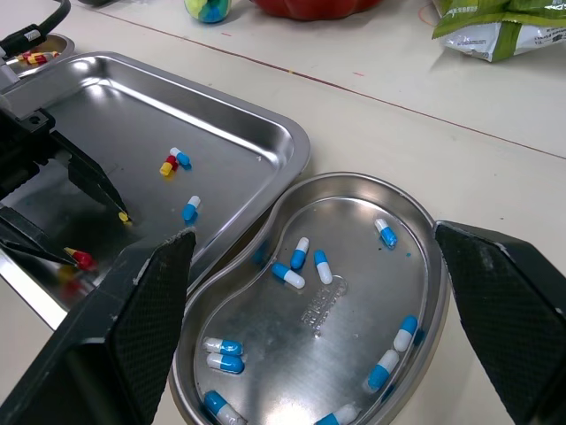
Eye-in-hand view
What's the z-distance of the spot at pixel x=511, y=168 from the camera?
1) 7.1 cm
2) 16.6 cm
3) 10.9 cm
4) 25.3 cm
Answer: 4
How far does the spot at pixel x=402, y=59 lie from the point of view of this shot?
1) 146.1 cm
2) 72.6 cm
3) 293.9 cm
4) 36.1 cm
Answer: 4
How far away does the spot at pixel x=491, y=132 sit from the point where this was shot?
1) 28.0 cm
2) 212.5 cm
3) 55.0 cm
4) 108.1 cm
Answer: 1
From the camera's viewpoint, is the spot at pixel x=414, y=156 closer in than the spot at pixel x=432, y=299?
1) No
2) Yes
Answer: 1
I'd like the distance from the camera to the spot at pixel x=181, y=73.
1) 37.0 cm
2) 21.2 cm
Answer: 1
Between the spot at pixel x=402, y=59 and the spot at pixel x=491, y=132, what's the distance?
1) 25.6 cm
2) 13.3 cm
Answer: 2
